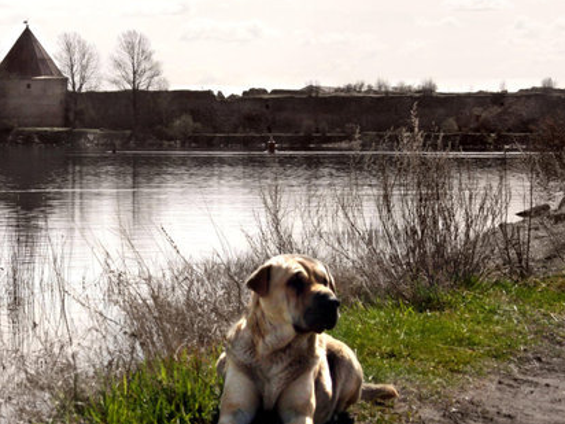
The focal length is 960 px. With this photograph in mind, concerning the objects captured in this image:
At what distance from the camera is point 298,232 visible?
55.9 feet

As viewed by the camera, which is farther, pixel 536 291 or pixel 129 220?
pixel 129 220

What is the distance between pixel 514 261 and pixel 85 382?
657 centimetres

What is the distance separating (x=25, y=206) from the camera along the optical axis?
2576 centimetres

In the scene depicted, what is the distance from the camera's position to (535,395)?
6.29 meters

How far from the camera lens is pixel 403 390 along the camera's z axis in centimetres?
614

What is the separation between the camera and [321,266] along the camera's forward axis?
4.68 metres

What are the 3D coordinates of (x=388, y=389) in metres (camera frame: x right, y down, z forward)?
(0.63, 1.06, 5.82)

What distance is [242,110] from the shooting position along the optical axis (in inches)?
2773

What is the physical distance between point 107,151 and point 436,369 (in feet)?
200

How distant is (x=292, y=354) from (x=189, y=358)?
1.48 meters

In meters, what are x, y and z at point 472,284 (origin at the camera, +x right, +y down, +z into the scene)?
(1.91, 0.73, 9.85)

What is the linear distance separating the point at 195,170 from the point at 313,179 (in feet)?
30.5

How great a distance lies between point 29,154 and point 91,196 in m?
32.2

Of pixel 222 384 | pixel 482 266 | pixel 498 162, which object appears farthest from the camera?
pixel 498 162

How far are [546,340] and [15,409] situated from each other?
4.14 metres

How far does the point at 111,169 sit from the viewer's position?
43.5 metres

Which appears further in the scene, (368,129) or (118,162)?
(368,129)

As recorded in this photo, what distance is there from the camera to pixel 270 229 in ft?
37.0

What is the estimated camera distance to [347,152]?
204 feet

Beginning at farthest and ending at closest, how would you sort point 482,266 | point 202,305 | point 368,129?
point 368,129
point 482,266
point 202,305

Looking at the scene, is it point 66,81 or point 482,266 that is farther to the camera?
point 66,81

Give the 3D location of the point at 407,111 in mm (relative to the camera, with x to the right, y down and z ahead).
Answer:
(8965, -7181, 69761)
